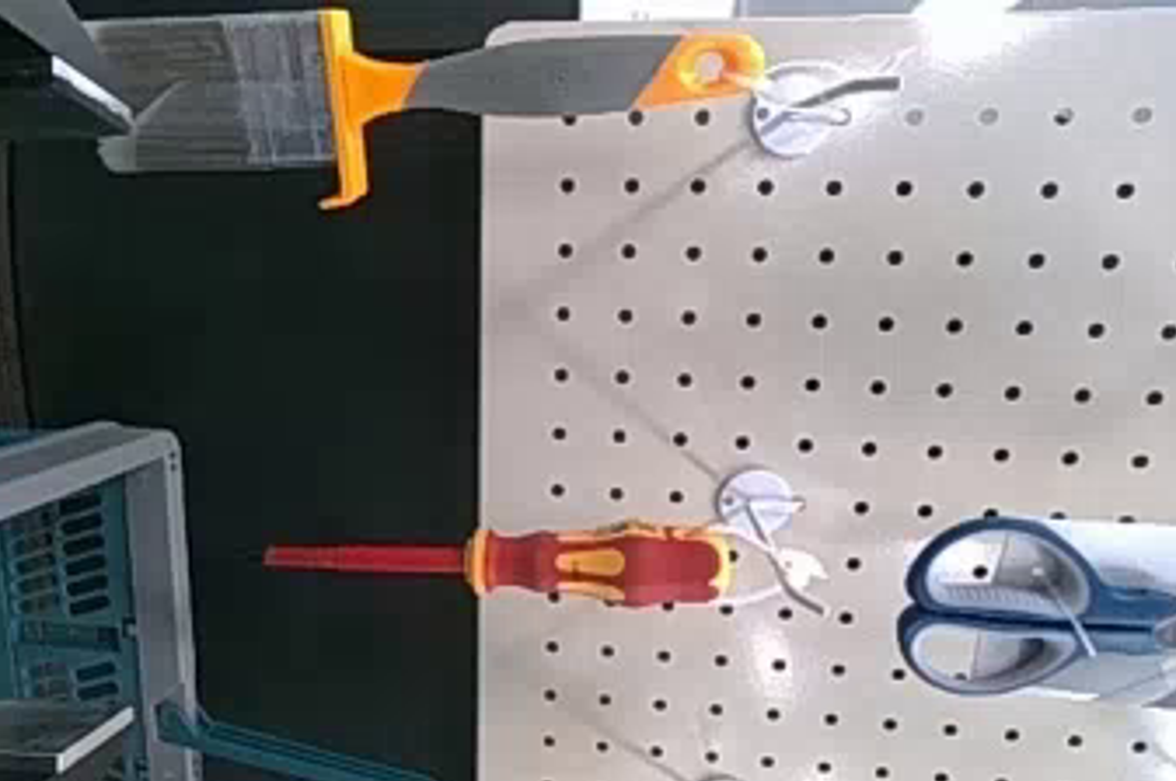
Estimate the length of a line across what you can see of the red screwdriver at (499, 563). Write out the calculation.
Physical span ≈ 18.3 cm
Endpoints: (266, 563), (731, 563)
Apparent span = 731 − 266 = 465 px
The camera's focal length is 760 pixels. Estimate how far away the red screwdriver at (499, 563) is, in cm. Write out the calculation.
Depth = focal length × physical span / apparent span = 760 × 18.3 / 465 = 29.9 cm
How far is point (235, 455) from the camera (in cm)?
40.6
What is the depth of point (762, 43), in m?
0.315
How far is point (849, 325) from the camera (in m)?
0.338
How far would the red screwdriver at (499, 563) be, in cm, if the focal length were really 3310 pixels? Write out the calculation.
Depth = focal length × physical span / apparent span = 3310 × 18.3 / 465 = 130.3 cm
